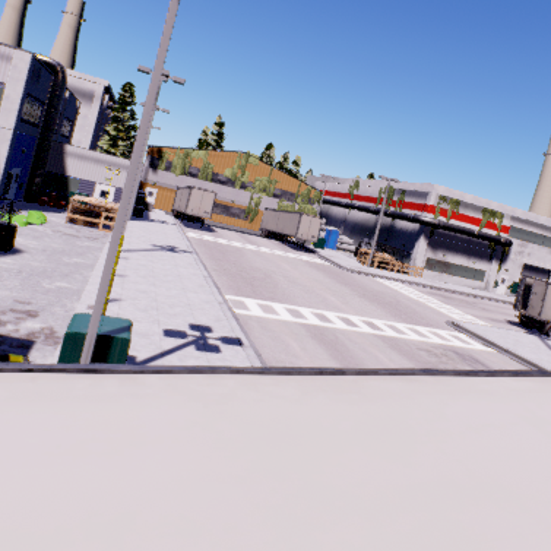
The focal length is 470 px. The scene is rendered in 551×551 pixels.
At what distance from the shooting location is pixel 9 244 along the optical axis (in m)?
21.0

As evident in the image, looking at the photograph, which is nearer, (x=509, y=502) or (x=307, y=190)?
(x=509, y=502)

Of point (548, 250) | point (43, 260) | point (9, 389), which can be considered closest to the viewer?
point (9, 389)

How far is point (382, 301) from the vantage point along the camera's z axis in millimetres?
31931

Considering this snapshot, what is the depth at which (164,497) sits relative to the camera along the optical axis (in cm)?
166

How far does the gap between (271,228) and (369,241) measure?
14540 mm

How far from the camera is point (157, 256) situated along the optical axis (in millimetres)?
27373

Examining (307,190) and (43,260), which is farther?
(307,190)

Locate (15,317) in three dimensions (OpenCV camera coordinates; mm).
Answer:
(-7140, 1055, 14040)

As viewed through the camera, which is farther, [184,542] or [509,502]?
[509,502]

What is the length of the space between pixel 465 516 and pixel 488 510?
0.38 ft

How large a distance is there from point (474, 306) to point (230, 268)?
2349cm

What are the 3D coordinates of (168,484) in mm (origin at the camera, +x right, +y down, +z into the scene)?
(-344, 682, 1722)

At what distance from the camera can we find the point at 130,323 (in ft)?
39.1

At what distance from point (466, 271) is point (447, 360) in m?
38.8

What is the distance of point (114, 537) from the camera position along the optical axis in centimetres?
148

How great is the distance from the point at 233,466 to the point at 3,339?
12446mm

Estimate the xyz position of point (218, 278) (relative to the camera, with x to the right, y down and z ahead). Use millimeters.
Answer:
(-3054, 17, 26710)

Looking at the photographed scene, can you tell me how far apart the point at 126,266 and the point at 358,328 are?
11405 millimetres

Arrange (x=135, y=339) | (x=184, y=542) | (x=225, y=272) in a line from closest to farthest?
(x=184, y=542) → (x=135, y=339) → (x=225, y=272)

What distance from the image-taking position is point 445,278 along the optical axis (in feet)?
181

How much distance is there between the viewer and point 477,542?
160 cm

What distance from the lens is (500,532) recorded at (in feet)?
5.46
